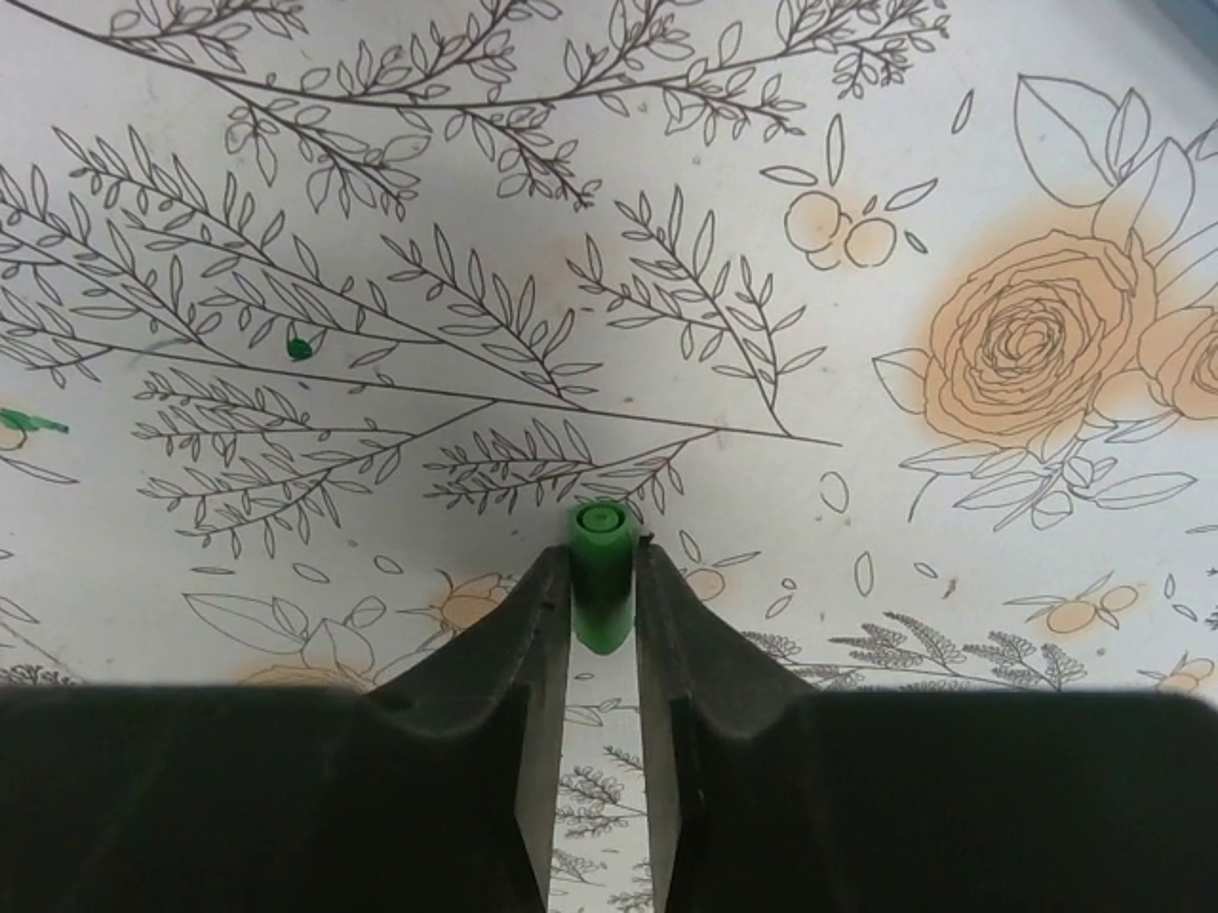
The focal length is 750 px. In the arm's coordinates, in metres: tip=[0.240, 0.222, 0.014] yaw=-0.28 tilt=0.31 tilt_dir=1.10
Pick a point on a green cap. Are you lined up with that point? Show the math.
Green cap: at (602, 533)
Spot straight below the gripper: (602, 560)
Error right in the picture ~ 0.000 m
Error up in the picture ~ 0.008 m
Picture right, in the arm's axes = (cos(yaw), sin(yaw)) = (cos(-0.28), sin(-0.28)) = (0.961, -0.276)
Picture up, in the arm's axes = (-sin(yaw), cos(yaw)) = (0.276, 0.961)
Move = error right * picture right + error up * picture up = 0.000 * (0.961, -0.276) + 0.008 * (0.276, 0.961) = (0.002, 0.008) m
Target = tip + move = (0.240, 0.222) + (0.002, 0.008) = (0.242, 0.230) m
Length of the move = sqrt(0.002**2 + 0.008**2) = 0.008 m
Lined up (within 0.02 m)? 0.008 < 0.02, so yes
